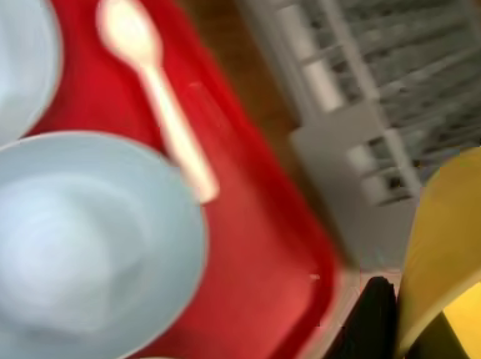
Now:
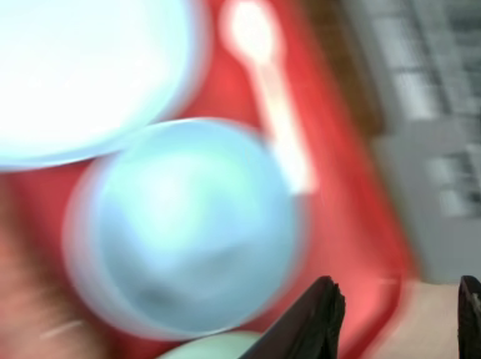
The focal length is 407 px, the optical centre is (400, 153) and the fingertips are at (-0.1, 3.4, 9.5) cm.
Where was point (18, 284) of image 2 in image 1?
out of view
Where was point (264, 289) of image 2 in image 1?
[175, 304]
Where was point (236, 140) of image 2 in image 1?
[120, 152]
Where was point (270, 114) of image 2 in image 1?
[163, 118]
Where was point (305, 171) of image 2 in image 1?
[204, 175]
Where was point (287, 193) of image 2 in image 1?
[193, 202]
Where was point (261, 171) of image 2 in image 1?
[156, 183]
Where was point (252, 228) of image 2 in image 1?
[153, 244]
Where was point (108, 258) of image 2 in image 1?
out of view
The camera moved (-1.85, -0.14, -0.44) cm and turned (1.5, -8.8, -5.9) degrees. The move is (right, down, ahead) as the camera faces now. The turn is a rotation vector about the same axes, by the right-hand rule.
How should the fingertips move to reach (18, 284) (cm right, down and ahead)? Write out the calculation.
Match in image 1: out of view, so can't triangulate
Depth ~ 20.0 cm
Right of the camera ~ -19.0 cm
Down from the camera ~ 6.5 cm
From the fingertips = (right, down, depth) - fingertips = (-19.0, 6.5, 20.0) - (-0.1, 3.4, 9.5) = (-18.9, 3.1, 10.5) cm
Between the fingers? no
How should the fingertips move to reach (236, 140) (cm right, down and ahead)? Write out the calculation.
Match in image 1: (120, 152)
Lens distortion: small, but the parallax is too slight for a reliable depth
Depth ~ 25.6 cm
Right of the camera = (x - centre x) * depth / focal length = (236 - 400) * 25.6 / 407 = -10.3 cm
Down from the camera = (y - centre y) * depth / focal length = (140 - 153) * 25.6 / 407 = -0.8 cm
From the fingertips = (right, down, depth) - fingertips = (-10.3, -0.8, 25.6) - (-0.1, 3.4, 9.5) = (-10.2, -4.2, 16.1) cm
Between the fingers? no
